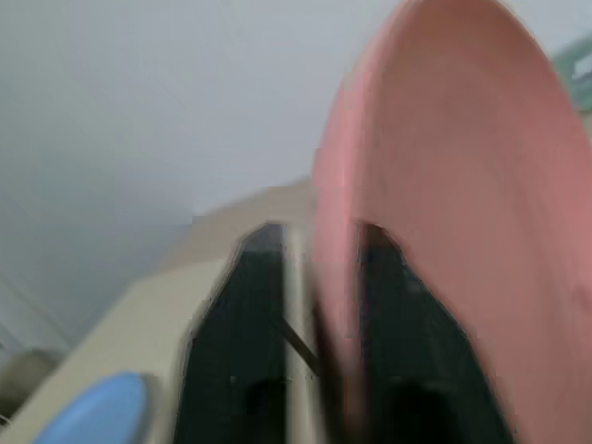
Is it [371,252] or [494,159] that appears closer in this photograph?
[371,252]

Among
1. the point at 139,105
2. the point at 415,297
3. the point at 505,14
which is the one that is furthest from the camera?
the point at 139,105

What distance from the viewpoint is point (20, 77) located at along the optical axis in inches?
34.76

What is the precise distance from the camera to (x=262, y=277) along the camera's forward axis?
0.069m

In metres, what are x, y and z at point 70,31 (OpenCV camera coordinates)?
(-0.398, -0.337, 0.784)

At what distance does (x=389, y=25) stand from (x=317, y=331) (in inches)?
2.51

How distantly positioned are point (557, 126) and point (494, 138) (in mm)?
34

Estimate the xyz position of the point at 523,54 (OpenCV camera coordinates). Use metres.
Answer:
(0.081, -0.060, 0.169)

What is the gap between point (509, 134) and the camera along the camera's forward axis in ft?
0.604

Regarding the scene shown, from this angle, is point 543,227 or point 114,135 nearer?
point 543,227

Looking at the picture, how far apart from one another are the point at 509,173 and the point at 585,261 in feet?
0.167

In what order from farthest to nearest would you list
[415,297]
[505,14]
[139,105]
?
[139,105], [505,14], [415,297]

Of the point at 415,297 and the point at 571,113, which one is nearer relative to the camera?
the point at 415,297

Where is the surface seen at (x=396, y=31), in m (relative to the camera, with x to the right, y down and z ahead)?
(0.021, -0.040, 0.097)

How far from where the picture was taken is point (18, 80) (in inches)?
35.04

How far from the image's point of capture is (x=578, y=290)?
19.6 cm

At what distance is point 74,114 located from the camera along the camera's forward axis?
897mm

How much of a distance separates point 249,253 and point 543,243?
0.528ft

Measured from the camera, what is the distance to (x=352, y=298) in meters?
0.069

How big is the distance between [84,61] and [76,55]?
0.019m

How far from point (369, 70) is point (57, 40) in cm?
89.4

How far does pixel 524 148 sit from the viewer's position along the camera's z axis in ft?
0.624

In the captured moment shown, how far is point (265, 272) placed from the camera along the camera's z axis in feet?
0.229
